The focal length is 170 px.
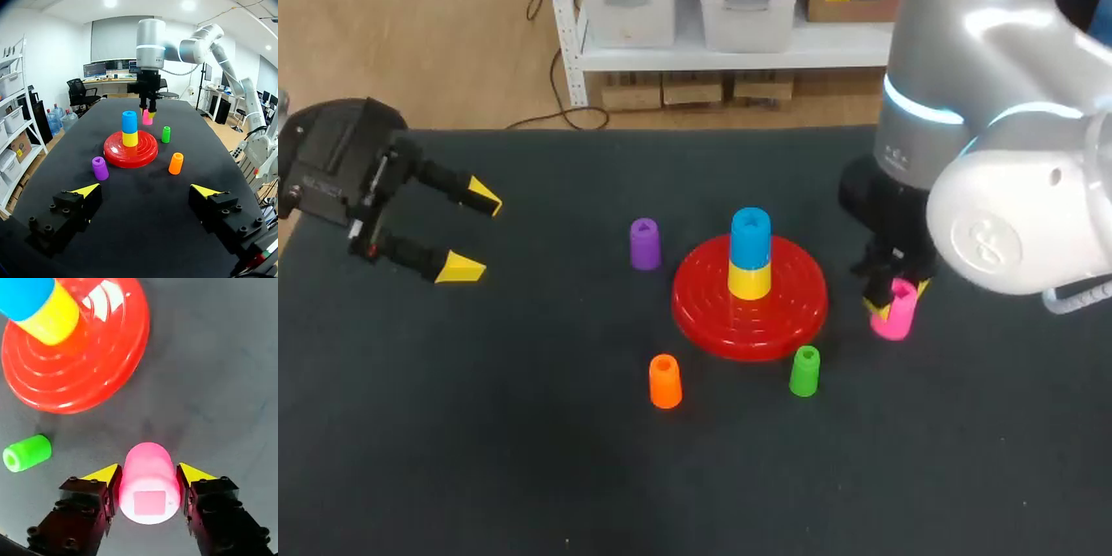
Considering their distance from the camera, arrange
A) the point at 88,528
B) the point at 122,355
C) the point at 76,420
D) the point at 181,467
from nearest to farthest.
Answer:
the point at 88,528
the point at 181,467
the point at 122,355
the point at 76,420

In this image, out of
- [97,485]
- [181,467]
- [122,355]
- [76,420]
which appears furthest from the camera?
[76,420]

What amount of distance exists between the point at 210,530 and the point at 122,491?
0.179 feet

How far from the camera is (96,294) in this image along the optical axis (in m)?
0.122

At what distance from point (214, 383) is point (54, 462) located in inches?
7.20

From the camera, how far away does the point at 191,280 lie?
13.5 cm

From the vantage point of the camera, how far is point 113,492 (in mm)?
87

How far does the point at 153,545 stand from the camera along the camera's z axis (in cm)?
16.1

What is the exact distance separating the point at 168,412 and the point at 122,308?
0.101 metres

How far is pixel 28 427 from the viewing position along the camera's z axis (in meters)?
0.164

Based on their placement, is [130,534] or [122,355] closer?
[122,355]

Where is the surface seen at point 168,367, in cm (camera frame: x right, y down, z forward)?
(2.6, -4.5, 14.7)

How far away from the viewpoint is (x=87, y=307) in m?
0.125

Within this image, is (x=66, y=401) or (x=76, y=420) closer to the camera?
(x=66, y=401)

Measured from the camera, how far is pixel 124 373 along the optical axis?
136 mm

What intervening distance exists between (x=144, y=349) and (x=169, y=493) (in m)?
0.121

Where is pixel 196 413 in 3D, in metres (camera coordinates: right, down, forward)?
(0.053, -0.003, 0.148)

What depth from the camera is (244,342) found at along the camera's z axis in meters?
0.137

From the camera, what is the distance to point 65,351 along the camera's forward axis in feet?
0.427

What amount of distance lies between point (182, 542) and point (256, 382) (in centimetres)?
20.3

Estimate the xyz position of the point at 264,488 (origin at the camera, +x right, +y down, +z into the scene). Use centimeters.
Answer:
(14.5, 8.9, 14.6)

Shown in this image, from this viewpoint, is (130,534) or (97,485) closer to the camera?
(97,485)

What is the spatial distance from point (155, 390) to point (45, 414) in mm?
118
